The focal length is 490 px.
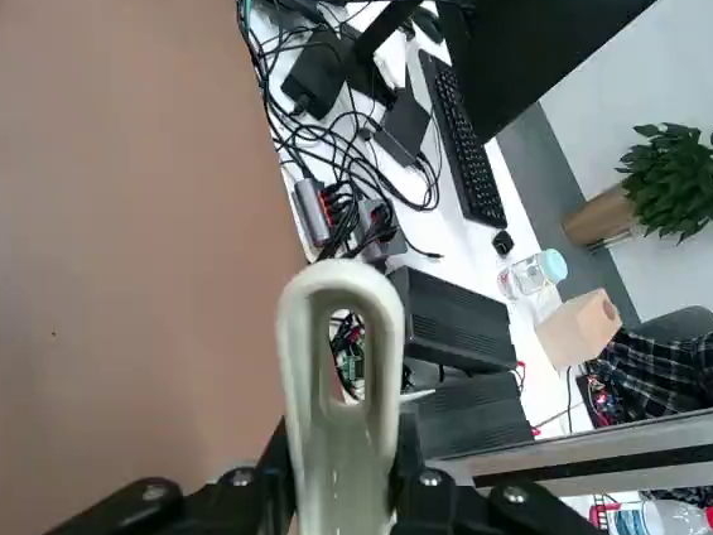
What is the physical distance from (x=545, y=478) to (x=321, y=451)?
293 millimetres

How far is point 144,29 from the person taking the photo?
25.18 inches

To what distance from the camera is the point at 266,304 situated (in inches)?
23.12

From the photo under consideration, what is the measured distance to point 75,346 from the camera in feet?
1.448

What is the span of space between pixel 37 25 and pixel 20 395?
40.0 cm

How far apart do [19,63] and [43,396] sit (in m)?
0.344

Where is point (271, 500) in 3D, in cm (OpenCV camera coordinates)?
(-2.0, 5.4, 11.3)

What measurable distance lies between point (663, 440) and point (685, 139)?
305.0 cm

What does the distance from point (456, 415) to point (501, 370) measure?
15.9 centimetres

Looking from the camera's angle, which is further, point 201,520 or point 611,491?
point 611,491

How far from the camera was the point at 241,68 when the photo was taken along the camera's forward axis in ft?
2.377

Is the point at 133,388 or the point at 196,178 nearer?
the point at 133,388

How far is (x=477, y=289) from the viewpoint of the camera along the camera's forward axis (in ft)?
2.934

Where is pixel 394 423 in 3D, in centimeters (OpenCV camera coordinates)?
(1.0, 4.2, 12.9)

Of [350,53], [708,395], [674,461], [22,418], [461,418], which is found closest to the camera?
[674,461]

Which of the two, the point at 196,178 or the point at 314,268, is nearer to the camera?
the point at 314,268

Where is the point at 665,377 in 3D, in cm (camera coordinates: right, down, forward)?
(81.9, 29.3, 124.7)

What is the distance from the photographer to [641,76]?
3017 millimetres

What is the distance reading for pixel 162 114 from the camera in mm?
604

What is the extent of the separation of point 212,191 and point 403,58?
0.620 m

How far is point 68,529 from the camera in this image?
3.61 inches

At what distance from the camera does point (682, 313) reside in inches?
60.49

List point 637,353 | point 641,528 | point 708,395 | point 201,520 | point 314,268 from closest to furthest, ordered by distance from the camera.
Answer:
point 201,520 < point 314,268 < point 641,528 < point 708,395 < point 637,353
